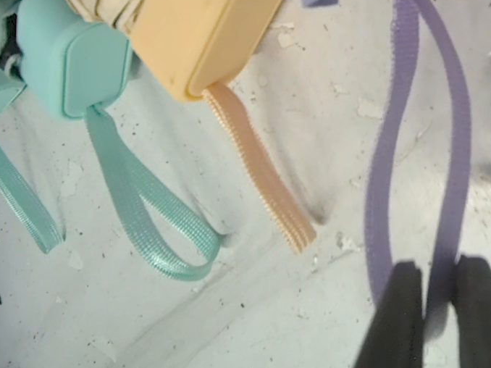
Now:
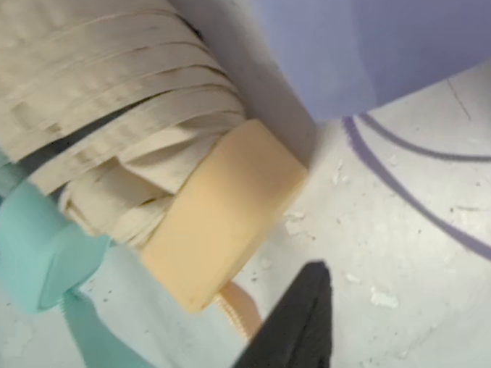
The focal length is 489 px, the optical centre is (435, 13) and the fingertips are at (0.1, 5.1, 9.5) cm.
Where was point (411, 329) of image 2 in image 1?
[397, 141]
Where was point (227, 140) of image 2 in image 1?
out of view
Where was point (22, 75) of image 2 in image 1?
out of view
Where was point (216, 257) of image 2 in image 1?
[195, 31]
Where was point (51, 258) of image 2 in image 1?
[63, 51]
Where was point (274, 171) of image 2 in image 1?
out of view
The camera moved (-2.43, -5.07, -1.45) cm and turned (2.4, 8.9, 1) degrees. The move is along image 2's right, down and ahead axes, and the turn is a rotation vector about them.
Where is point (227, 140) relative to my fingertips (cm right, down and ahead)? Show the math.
Match in image 1: out of view, so can't triangulate
Depth ~ 13.4 cm
Right of the camera ~ -5.7 cm
Down from the camera ~ 3.3 cm
Offset = (right, down, depth) - fingertips = (-5.7, 3.3, 13.4) - (0.1, 5.1, 9.5) = (-5.8, -1.8, 3.9) cm
Would the fingertips close on that exact spot? no
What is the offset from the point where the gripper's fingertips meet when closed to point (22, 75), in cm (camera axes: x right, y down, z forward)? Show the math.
Match in image 1: out of view, so can't triangulate
Depth ~ 12.9 cm
Right of the camera ~ -11.0 cm
Down from the camera ~ 1.5 cm
Offset = (right, down, depth) - fingertips = (-11.0, 1.5, 12.9) - (0.1, 5.1, 9.5) = (-11.1, -3.6, 3.4) cm
Would the fingertips close on that exact spot? no
